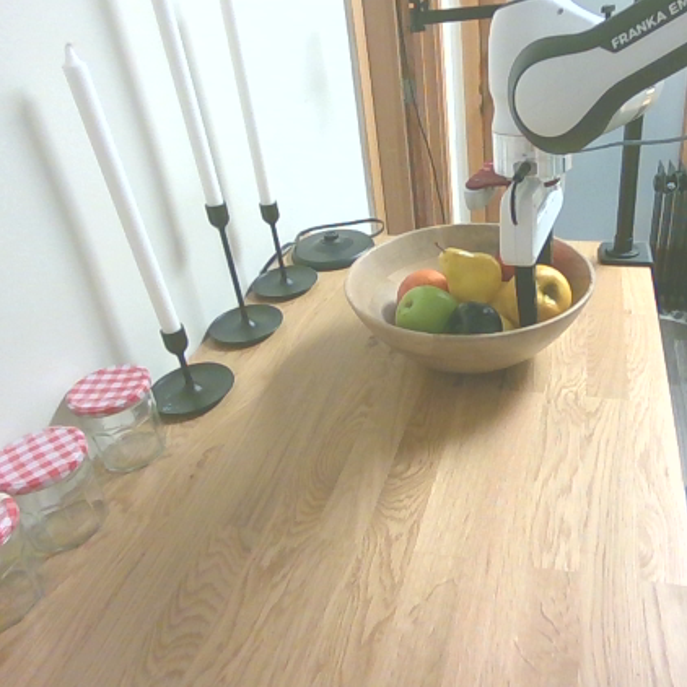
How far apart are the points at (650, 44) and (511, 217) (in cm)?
21.1
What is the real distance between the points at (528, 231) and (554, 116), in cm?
14.2
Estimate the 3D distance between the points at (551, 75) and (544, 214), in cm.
20.2
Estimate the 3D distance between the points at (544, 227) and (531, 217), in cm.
6.7
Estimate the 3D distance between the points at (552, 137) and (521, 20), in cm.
14.7
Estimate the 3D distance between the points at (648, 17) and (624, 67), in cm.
3.8
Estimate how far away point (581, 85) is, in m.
0.513
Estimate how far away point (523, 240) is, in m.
0.650
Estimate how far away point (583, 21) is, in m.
0.601
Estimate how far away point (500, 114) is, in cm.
66.9
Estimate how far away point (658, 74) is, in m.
0.487
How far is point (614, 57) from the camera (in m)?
0.496
